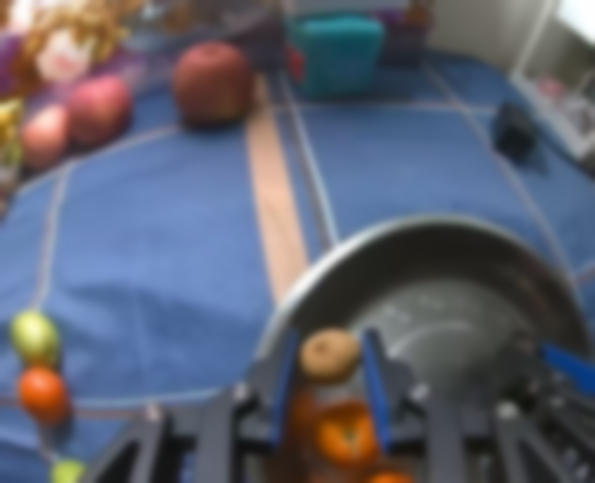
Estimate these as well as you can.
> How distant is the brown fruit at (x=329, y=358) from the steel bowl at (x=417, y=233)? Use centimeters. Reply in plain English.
Approximately 9.6 cm.
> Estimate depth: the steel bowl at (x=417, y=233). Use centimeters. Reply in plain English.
16.1 cm or so.
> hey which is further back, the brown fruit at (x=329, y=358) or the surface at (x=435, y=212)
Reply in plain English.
The more distant is the surface at (x=435, y=212).
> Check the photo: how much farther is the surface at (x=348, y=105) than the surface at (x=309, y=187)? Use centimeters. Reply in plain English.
Roughly 5.7 cm farther from the camera.
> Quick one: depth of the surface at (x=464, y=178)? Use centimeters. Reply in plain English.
Somewhere near 21.8 cm.
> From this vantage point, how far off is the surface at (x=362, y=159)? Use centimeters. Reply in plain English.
Close to 22.1 cm.
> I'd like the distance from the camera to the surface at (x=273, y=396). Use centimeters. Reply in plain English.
That's 7.5 cm.
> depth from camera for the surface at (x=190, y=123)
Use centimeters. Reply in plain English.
Estimated at 24.6 cm.
